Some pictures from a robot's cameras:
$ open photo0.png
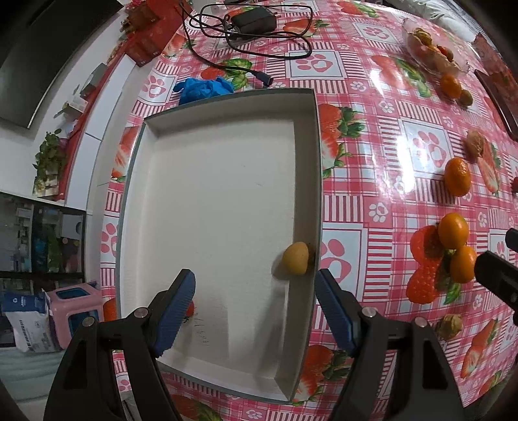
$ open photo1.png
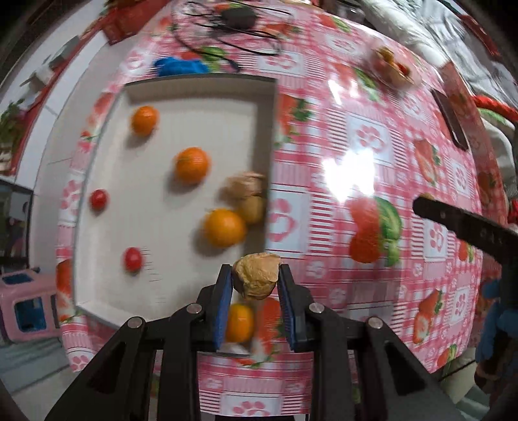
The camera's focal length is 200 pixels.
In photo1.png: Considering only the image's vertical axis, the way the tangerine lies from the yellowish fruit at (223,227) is up.
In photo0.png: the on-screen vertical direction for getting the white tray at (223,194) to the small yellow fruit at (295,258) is down
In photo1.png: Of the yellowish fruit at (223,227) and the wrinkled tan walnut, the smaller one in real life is the wrinkled tan walnut.
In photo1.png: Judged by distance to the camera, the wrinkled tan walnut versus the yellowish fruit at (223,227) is closer.
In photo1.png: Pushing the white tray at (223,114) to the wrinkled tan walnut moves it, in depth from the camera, closer
